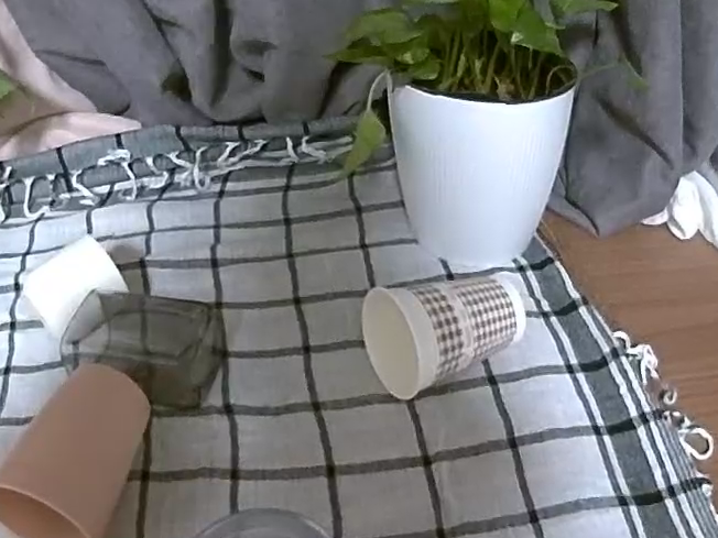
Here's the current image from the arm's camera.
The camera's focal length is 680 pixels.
Input: Identify whichever of the white potted plant at pixel <471, 53> and the green plant at pixel <521, 8> lies farther from the camera.
a) the green plant
b) the white potted plant
Output: b
Input: Longest side of the paper cup at pixel <428, 331> — how long?
a) 0.107 m
b) 0.198 m
Output: a
Input: is the paper cup at pixel <428, 331> thinner than 0.1 m across
a) No
b) Yes
Output: b
